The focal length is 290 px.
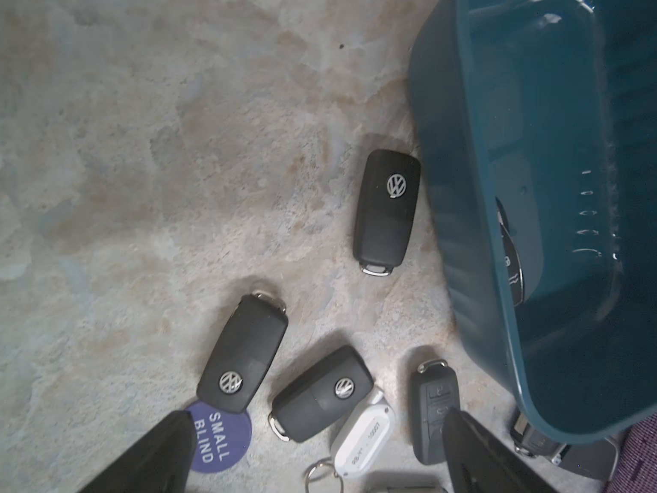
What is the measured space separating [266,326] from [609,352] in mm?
236

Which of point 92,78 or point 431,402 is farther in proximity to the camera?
point 431,402

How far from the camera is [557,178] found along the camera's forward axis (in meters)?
0.205

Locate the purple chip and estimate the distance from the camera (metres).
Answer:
(219,433), 0.171 metres

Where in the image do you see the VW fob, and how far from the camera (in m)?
[320,392], 0.170 m

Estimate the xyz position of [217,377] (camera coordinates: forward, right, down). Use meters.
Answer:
(0.156, -0.062, 0.068)

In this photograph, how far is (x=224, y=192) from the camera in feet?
0.530

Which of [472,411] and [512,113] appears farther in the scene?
[472,411]

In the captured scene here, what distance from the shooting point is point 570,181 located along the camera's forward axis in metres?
0.208

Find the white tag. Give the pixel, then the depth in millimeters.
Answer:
(363, 433), 183 millimeters

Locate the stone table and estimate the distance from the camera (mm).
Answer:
(100, 168), 146 mm

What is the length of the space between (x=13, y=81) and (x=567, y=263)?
342mm

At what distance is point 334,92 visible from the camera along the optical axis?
0.557 ft

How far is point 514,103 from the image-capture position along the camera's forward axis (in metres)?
0.191

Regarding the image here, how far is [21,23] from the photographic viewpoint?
5.19 inches

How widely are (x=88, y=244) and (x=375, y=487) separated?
0.777 ft

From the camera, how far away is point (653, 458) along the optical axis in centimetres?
23.0

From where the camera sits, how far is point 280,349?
17.8 centimetres

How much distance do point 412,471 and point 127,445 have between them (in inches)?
7.58

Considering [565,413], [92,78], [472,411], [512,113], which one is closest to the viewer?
[92,78]

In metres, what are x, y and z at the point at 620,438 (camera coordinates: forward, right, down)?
(0.251, 0.255, 0.157)
